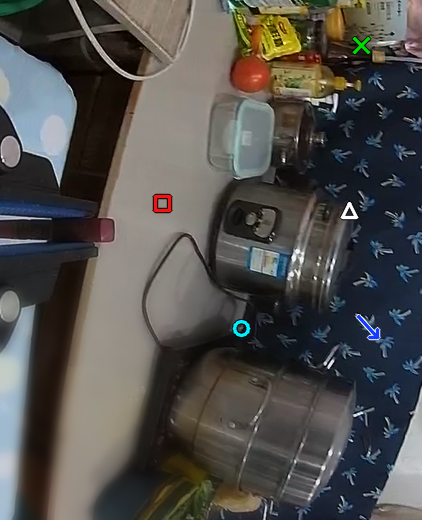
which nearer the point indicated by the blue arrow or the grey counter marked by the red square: The grey counter marked by the red square.
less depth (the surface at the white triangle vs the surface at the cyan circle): The surface at the white triangle.
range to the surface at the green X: 35.9 inches.
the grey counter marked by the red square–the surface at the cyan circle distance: 23.0 inches.
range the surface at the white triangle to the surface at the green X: 21.2 inches.
